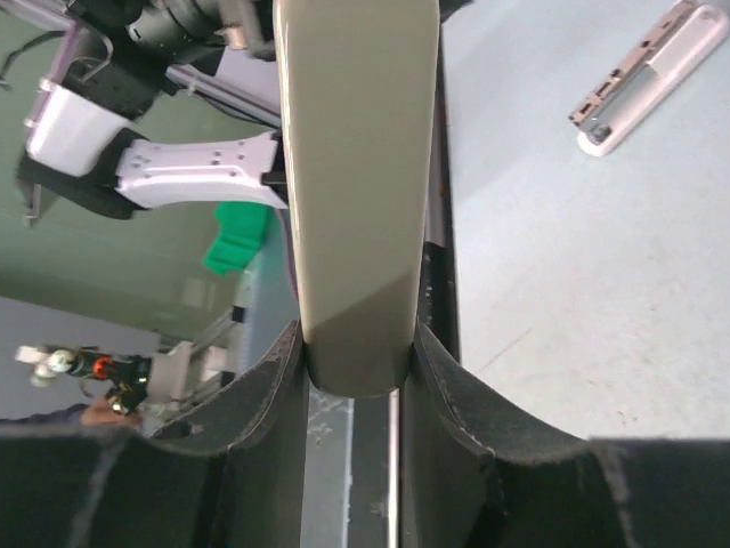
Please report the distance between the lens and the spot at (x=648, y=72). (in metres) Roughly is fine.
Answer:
0.30 m
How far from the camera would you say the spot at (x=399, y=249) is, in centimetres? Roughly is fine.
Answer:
10 cm
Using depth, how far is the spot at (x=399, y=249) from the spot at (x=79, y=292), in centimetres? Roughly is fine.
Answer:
214 cm
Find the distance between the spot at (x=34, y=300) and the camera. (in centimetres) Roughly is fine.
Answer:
192 cm
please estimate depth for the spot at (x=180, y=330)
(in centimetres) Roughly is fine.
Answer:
215 cm
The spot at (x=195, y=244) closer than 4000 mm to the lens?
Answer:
Yes
